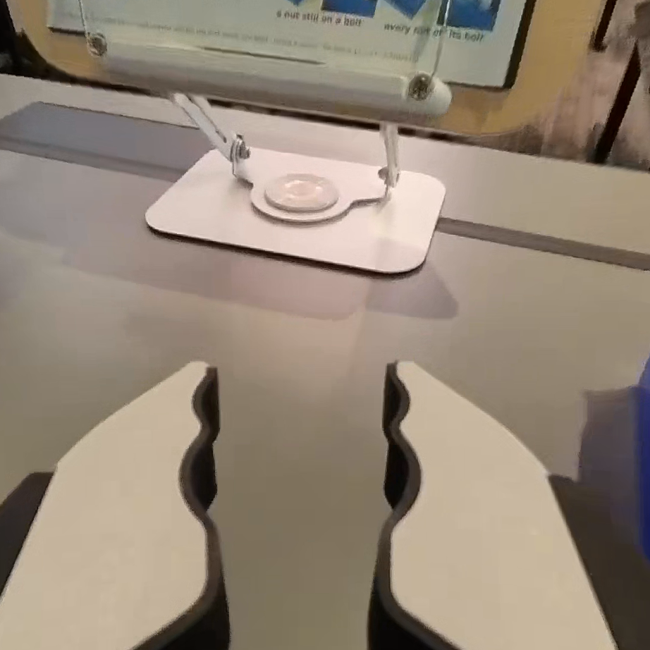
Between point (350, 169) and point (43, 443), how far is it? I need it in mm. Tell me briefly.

My estimate is 370 millimeters.

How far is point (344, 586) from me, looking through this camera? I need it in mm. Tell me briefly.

That's 230 millimeters.

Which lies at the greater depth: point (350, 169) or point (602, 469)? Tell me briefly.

Point (350, 169) is the farther one.

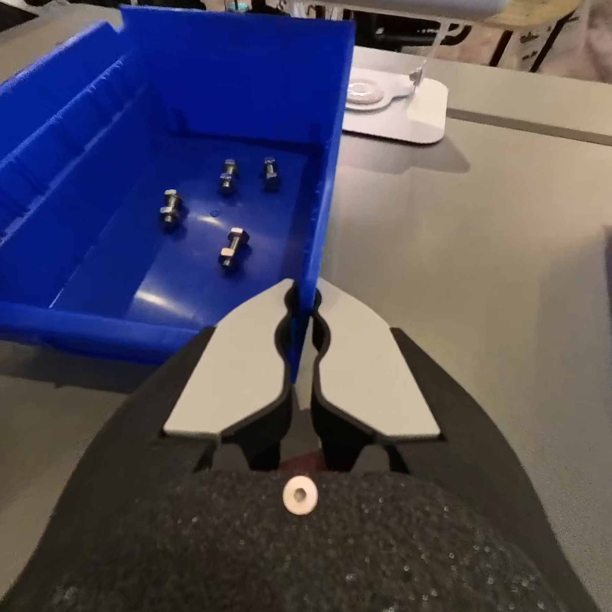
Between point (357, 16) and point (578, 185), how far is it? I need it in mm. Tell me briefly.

My estimate is 1591 millimeters.

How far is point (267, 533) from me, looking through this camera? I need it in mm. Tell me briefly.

That's 45 millimeters.

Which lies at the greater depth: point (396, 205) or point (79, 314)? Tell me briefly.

Point (396, 205) is the farther one.

